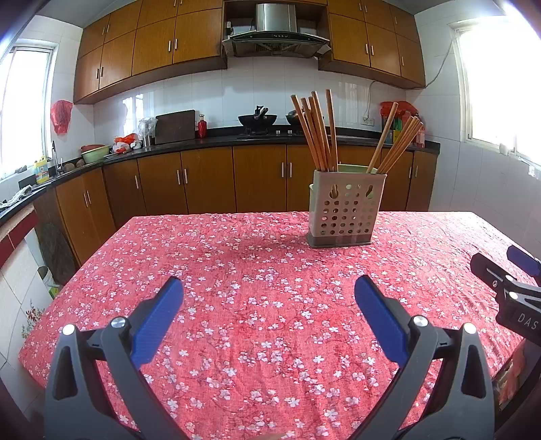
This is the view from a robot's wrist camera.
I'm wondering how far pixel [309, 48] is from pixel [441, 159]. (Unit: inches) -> Looks like 62.6 inches.
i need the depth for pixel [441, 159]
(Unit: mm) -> Approximately 1428 millimetres.
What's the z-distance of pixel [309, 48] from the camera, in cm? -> Around 130.5 centimetres.
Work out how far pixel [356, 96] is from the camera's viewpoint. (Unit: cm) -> Looks like 172.3 centimetres.
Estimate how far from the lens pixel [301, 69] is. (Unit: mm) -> It's roughly 1587 millimetres from the lens.
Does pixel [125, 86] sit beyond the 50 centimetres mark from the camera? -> Yes
